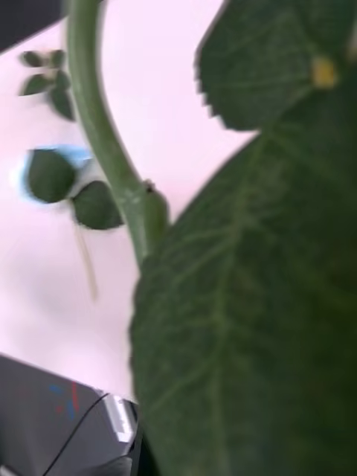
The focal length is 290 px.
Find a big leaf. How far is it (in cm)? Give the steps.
Location: (46, 175)
Edges: (42, 200), (58, 153)
Size in pixels = √((58 − 42)² + (200 − 153)²) = 50 px
True size ≈ 9.1 cm
Distance from the camera = focal length × true size / size in pixels = 290 × 9.1 / 50 = 52.8 cm
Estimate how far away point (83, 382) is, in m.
0.651
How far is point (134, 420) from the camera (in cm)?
164.3
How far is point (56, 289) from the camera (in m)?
0.640
